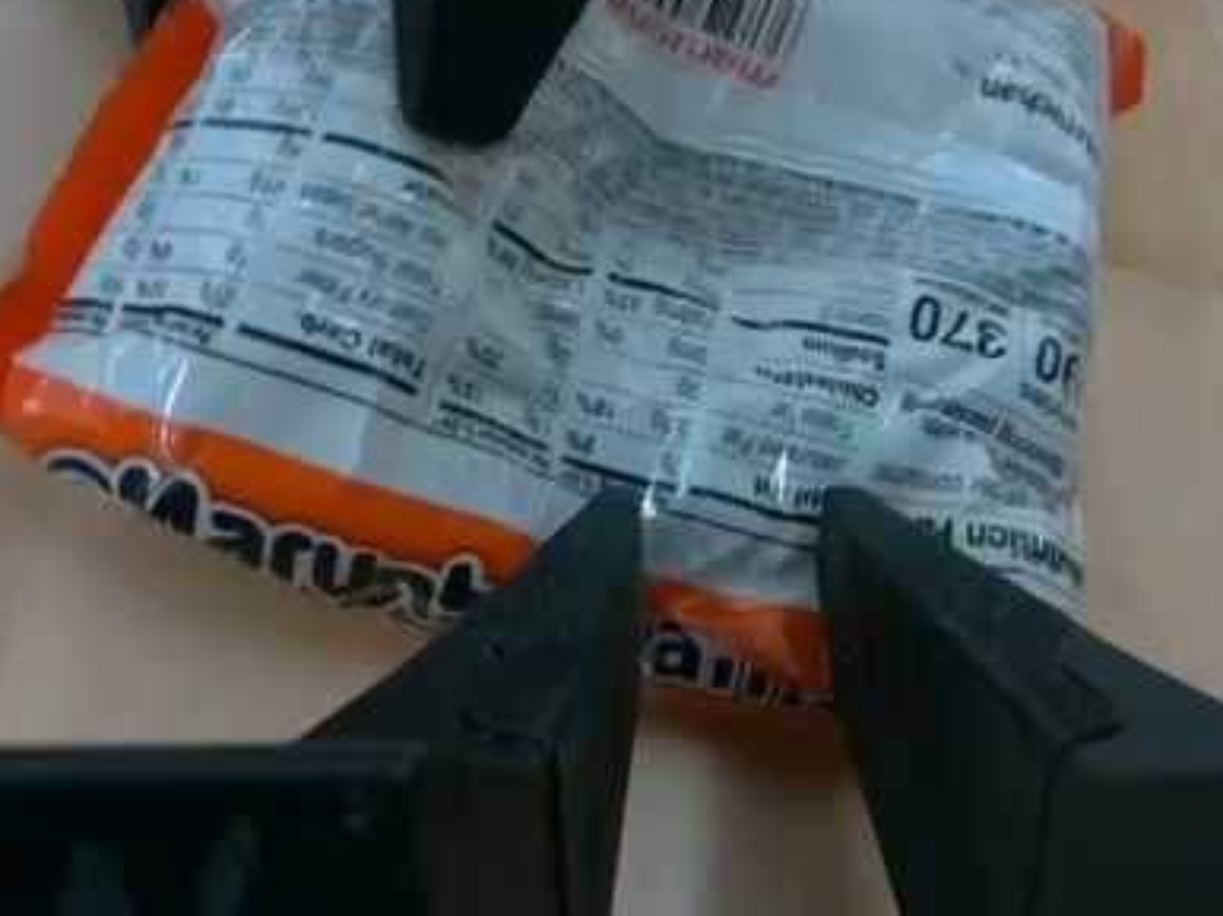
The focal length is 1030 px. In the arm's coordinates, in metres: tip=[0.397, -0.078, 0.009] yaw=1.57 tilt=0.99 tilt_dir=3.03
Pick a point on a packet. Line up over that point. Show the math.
Packet: pixel (353, 334)
Spot straight below the gripper: (734, 533)
Error right in the image ≈ -0.041 m
Error up in the image ≈ 0.012 m
Image right, in the arm's axes = (cos(yaw), sin(yaw)) = (cos(1.57), sin(1.57)) = (0.001, 1.000)
Image up, in the arm's axes = (-sin(yaw), cos(yaw)) = (-1.000, 0.001)
Move = error right · image right + error up · image up = -0.041 · (0.001, 1.000) + 0.012 · (-1.000, 0.001) = (-0.012, -0.041) m
Goal = tip + move = (0.397, -0.078) + (-0.012, -0.041) = (0.385, -0.119) m
Length of the move = √((-0.012)² + (-0.041)²) = 0.043 m
Already lined up (within 0.02 m)? 0.043 ≥ 0.02, so no
